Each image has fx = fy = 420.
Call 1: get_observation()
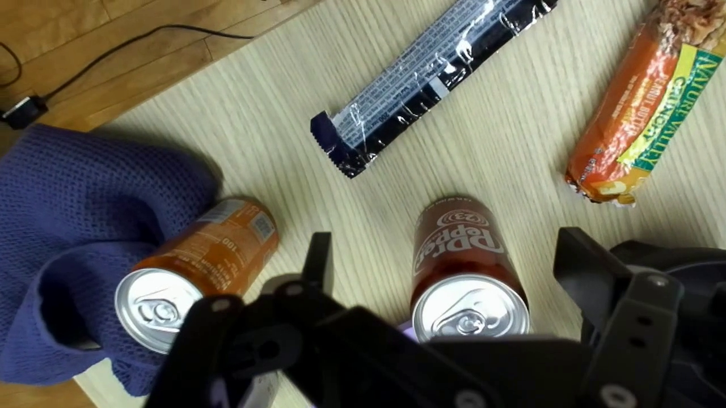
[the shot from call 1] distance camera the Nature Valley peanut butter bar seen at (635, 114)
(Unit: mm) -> 224 millimetres
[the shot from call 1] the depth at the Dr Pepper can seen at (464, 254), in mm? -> 194 millimetres
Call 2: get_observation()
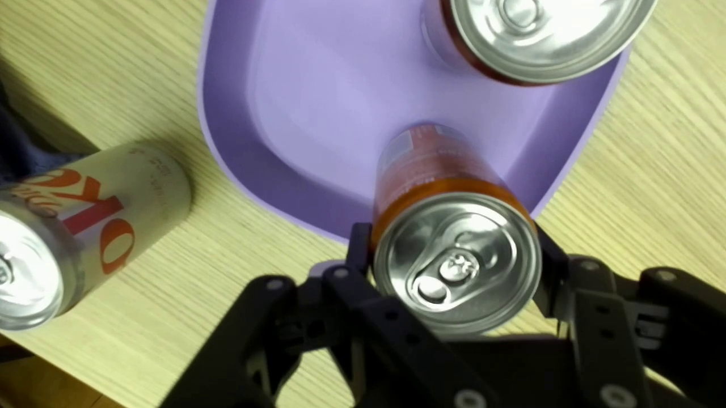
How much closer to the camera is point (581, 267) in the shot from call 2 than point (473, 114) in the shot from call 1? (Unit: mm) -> 135 millimetres
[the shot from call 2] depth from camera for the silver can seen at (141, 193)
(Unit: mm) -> 198 millimetres
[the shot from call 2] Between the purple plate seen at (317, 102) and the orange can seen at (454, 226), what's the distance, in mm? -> 123 millimetres
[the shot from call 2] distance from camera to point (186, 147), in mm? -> 237 millimetres
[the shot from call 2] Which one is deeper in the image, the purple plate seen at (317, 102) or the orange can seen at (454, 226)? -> the purple plate
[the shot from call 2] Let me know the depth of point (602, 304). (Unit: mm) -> 100 millimetres
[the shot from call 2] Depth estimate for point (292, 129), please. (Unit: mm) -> 226 millimetres
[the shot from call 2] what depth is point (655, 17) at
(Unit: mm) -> 201 millimetres
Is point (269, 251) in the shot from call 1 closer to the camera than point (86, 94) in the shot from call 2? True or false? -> false
